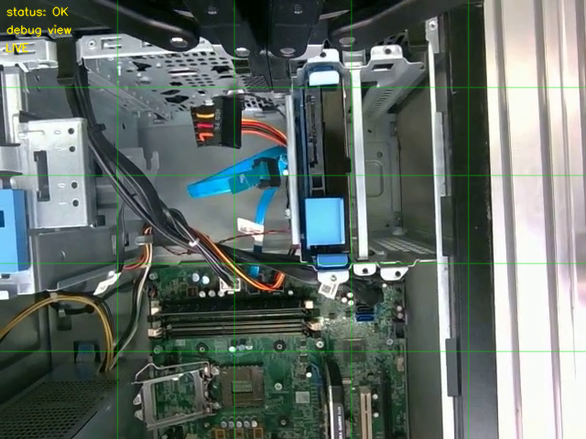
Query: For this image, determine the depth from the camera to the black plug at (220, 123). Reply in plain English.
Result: 17.7cm.
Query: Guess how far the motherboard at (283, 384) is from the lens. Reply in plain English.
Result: Close to 34.9cm.
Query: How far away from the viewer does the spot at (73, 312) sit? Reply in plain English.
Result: Roughly 35.8cm.
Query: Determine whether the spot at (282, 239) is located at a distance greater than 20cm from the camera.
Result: Yes.
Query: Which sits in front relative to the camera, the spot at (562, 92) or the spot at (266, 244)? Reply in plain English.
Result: Going with the spot at (266, 244).
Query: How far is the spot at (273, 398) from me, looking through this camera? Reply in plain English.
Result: The depth is 34.9cm.
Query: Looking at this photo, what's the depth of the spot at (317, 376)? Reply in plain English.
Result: The depth is 33.7cm.
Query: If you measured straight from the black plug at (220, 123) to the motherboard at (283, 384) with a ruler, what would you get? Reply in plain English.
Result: That's roughly 27.2cm.
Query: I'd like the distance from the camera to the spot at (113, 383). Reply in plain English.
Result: Maybe 31.3cm.
